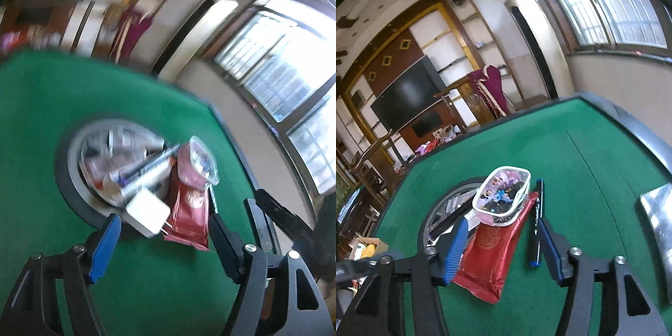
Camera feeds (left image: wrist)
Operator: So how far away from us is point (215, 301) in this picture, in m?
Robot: About 0.182 meters.
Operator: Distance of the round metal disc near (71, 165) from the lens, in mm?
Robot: About 191 millimeters.
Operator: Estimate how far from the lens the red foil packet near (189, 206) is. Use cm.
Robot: About 23.5 centimeters.
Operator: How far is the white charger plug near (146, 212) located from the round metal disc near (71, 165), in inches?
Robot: About 4.8 inches.
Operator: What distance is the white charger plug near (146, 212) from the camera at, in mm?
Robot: About 189 millimeters.
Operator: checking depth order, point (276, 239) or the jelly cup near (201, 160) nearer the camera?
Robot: The jelly cup near (201, 160).
